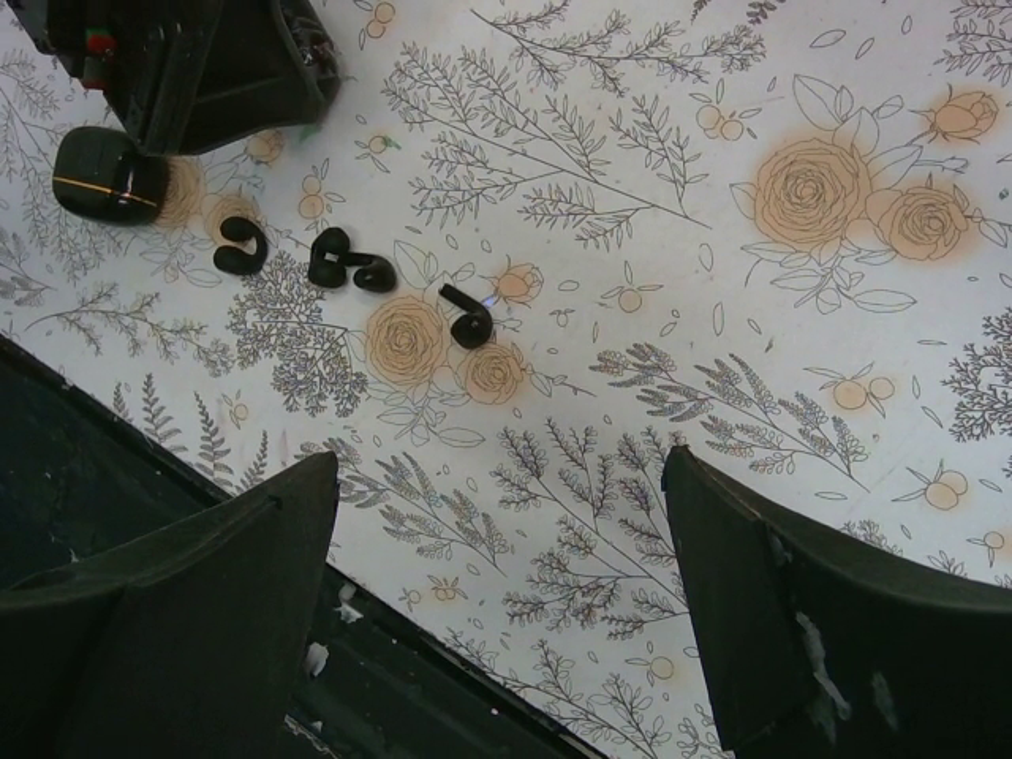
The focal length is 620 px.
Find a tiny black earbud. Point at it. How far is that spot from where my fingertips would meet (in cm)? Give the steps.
Where the fingertips would meet: at (500, 466), depth ≈ 14.9 cm
Tiny black earbud: at (328, 272), depth ≈ 27.0 cm
Ahead = object depth - fingertip depth = 27.0 - 14.9 = 12.1 cm
Right of the fingertips ≈ -7.6 cm
Down from the fingertips ≈ -6.9 cm
Total distance = sqrt(ahead^2 + right^2 + down^2) = sqrt(12.1^2 + (-7.6)^2 + (-6.9)^2) = 15.9 cm
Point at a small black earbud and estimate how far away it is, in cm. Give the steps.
Position in the image: (472, 331)
Opposite edges: (462, 293), (477, 346)
Size in the image = sqrt((477 - 462)^2 + (346 - 293)^2) = 55 px
Real size ≈ 2.4 cm
Depth = focal length * real size / size in the image = 620 * 2.4 / 55 = 27.1 cm
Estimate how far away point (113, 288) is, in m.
0.313
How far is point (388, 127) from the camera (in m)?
0.275
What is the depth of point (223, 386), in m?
0.298
